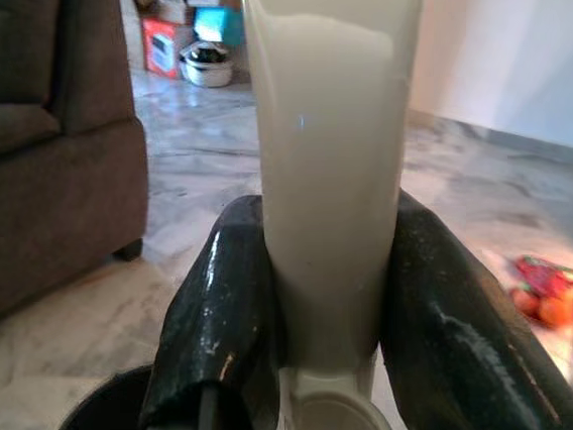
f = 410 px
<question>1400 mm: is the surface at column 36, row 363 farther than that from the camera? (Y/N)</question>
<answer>N</answer>
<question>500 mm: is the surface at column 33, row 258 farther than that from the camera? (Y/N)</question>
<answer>Y</answer>
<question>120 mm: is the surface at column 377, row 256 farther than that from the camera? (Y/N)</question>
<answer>N</answer>
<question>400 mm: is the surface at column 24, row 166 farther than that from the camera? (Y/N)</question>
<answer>Y</answer>
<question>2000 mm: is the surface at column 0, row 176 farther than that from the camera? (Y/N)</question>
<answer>N</answer>
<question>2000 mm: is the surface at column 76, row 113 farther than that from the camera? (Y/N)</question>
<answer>N</answer>
